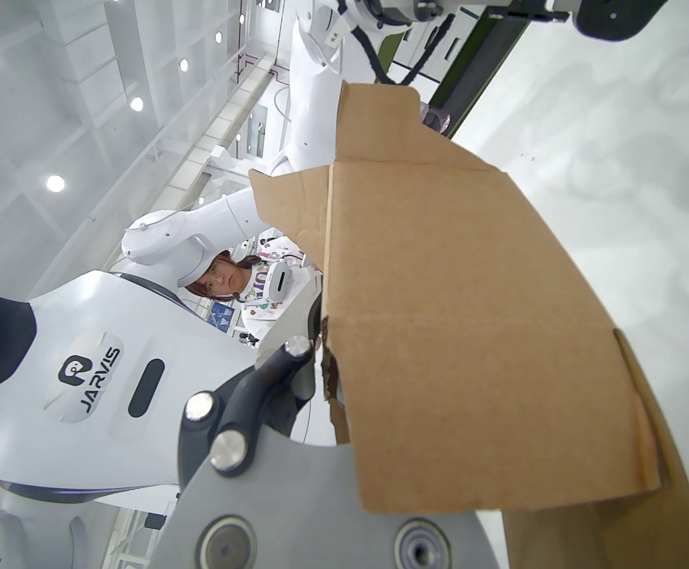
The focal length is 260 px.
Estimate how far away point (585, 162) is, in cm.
23.4
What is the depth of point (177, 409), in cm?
32.5
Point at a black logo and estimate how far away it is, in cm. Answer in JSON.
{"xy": [75, 364], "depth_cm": 26.7}
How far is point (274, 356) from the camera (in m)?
0.082
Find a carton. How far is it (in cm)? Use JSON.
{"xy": [491, 384], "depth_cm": 5.4}
